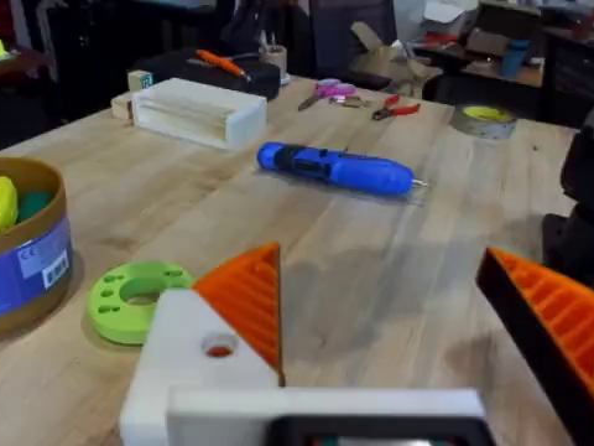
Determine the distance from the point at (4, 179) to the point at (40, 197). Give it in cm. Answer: 3.1
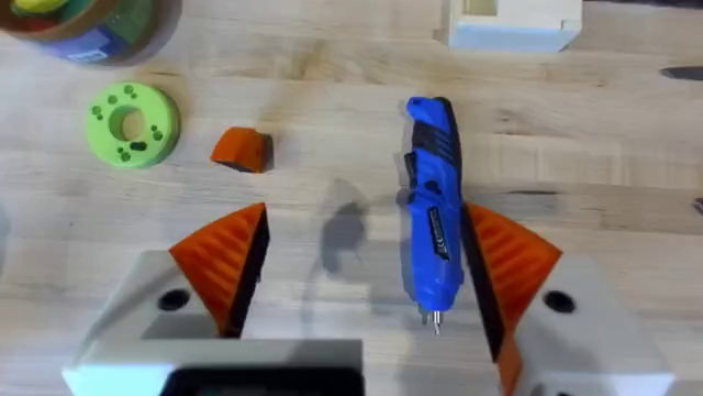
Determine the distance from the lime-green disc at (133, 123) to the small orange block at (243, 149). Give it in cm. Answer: 15.5
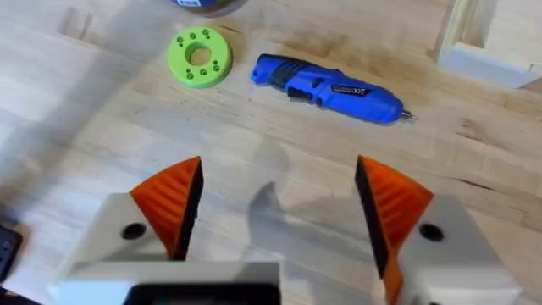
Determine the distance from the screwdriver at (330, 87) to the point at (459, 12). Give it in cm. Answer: 21.9
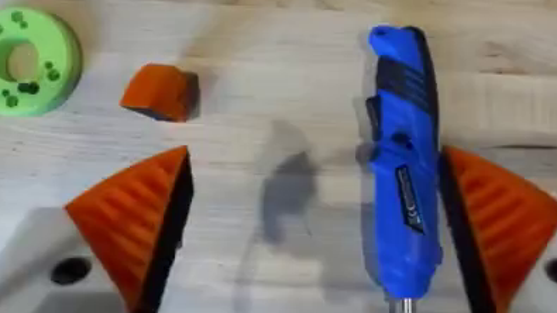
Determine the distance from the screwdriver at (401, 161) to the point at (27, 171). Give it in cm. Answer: 30.1
